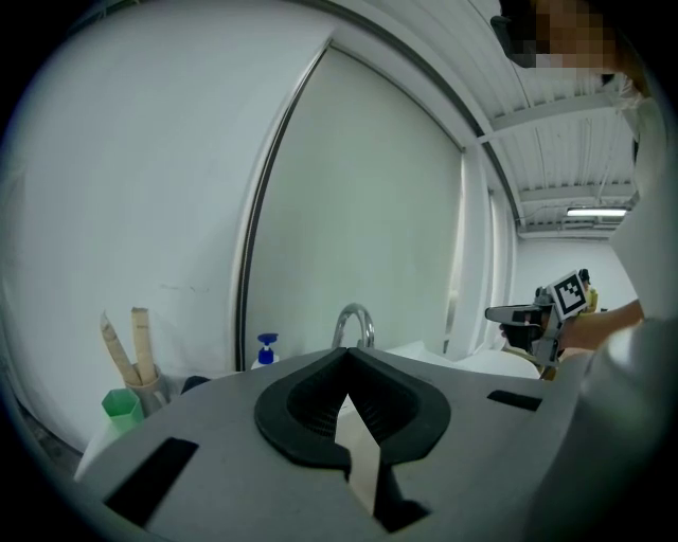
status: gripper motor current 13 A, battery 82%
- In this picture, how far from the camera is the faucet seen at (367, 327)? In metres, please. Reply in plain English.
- About 0.271 m from the camera.
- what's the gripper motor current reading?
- 13 A
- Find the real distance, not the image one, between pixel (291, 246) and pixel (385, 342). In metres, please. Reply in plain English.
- Somewhere around 0.631 m.
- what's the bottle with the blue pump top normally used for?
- It's normally used for dispensing a liquid such as soap a bit at a time.
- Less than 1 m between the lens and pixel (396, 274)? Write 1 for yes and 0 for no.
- 1
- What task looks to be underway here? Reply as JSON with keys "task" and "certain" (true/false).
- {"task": "a person working near a sink area with hand-held grippers, exact job unclear", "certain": false}
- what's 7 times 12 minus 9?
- 75
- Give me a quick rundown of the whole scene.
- It's a fisheye view over a grey gripper with black pads, in a white room with a metal-beamed ceiling. A curved metal tap, a pump bottle, a green container and a holder with wooden-looking utensils sit beyond it. On the right, a person is partly in view with a second gripper device carrying a square black-and-white marker.
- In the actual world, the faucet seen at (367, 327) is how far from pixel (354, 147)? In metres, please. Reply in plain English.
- I get 0.734 m.
